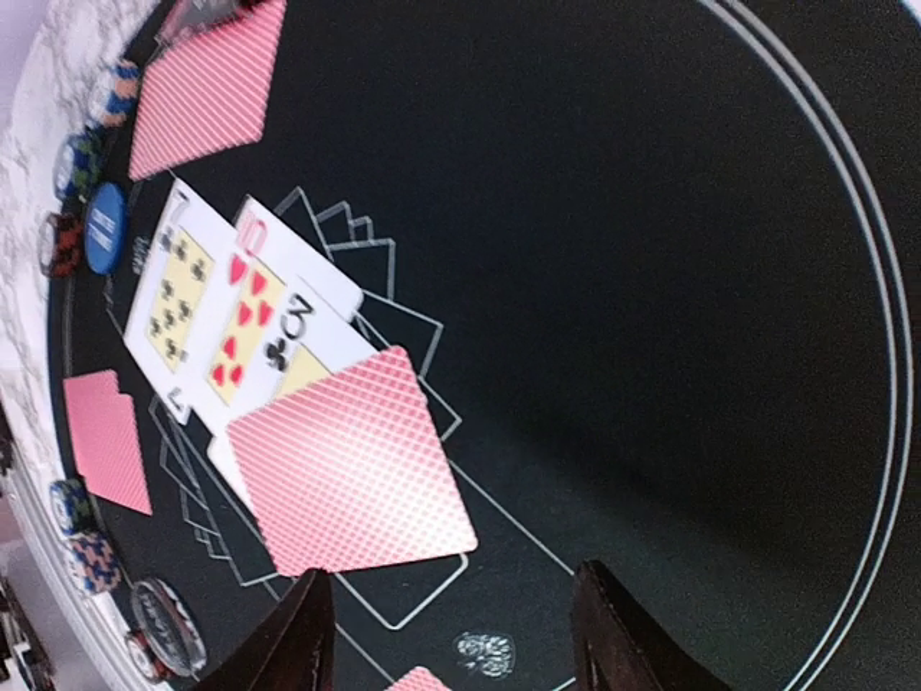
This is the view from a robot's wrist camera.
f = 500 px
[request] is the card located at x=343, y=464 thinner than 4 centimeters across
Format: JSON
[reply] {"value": false}
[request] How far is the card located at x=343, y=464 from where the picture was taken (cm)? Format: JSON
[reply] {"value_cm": 15.3}
